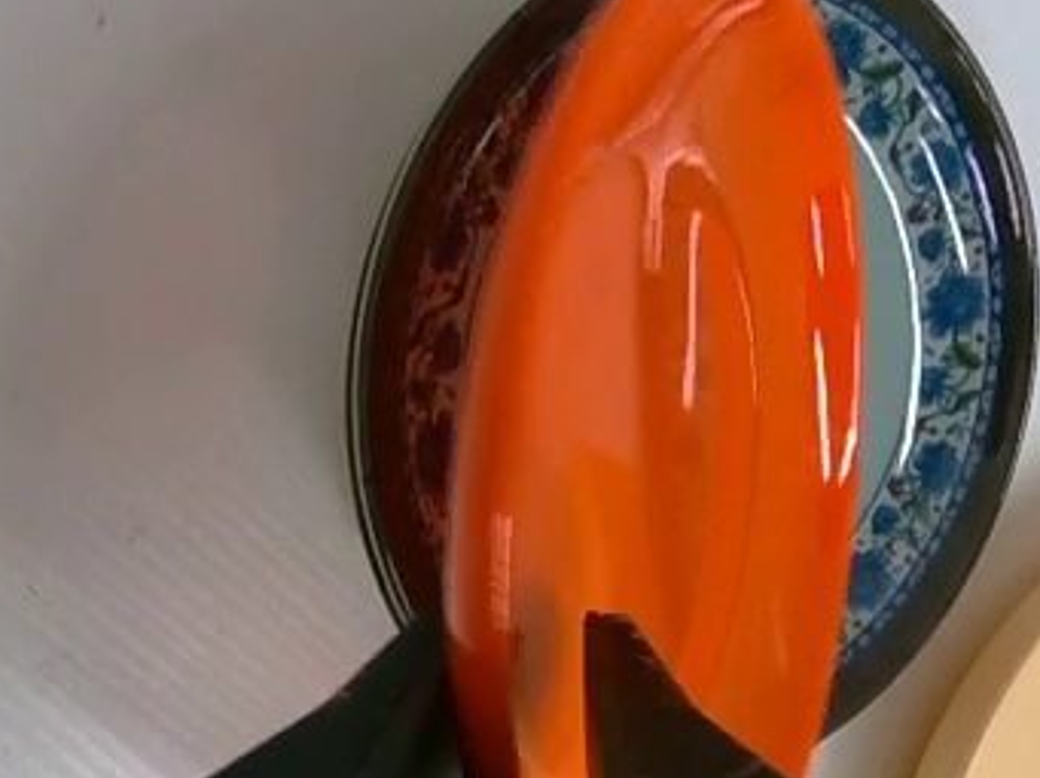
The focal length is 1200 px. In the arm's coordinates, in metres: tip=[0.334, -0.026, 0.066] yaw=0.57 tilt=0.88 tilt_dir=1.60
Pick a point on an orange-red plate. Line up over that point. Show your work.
Orange-red plate: pixel (660, 413)
Spot straight below the gripper: (517, 635)
Offset right in the image ≈ 0.031 m
Offset up in the image ≈ 0.025 m
Image right, in the arm's axes = (cos(yaw), sin(yaw)) = (cos(0.57), sin(0.57)) = (0.842, 0.540)
Image up, in the arm's axes = (-sin(yaw), cos(yaw)) = (-0.540, 0.842)
Move = offset right × image right + offset up × image up = 0.031 × (0.842, 0.540) + 0.025 × (-0.540, 0.842) = (0.013, 0.038) m
Goal = tip + move = (0.334, -0.026) + (0.013, 0.038) = (0.347, 0.012) m
Distance to move = √(0.013² + 0.038²) = 0.040 m
Lined up before moving (within 0.02 m)? 0.040 ≥ 0.02, so no
